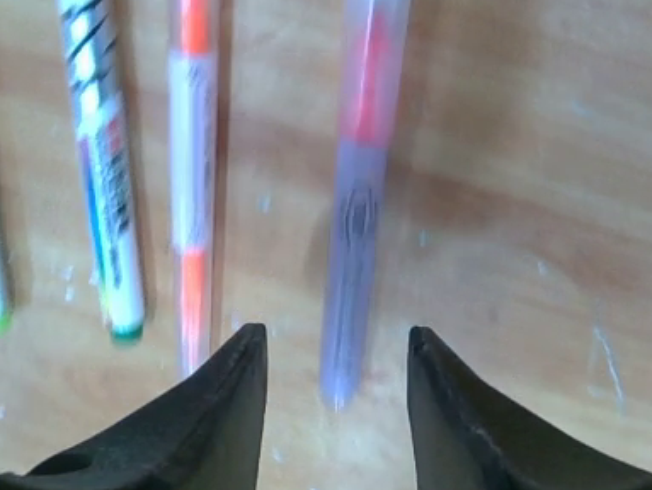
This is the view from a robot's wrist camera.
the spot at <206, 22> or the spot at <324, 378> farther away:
The spot at <324, 378>.
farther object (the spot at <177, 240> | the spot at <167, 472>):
The spot at <177, 240>.
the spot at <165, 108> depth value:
151 mm.
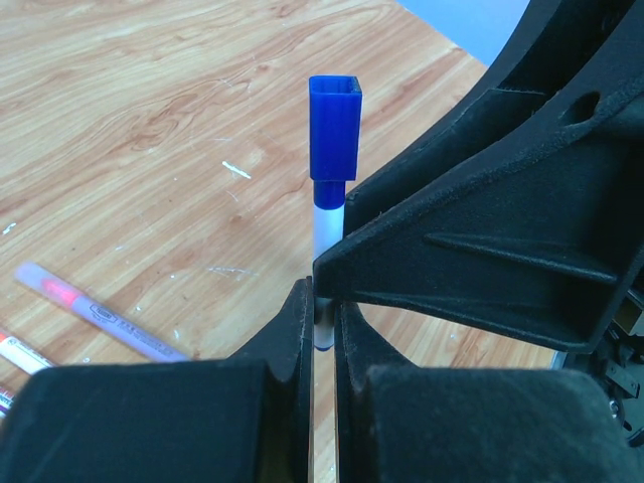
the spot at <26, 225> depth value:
252 mm.
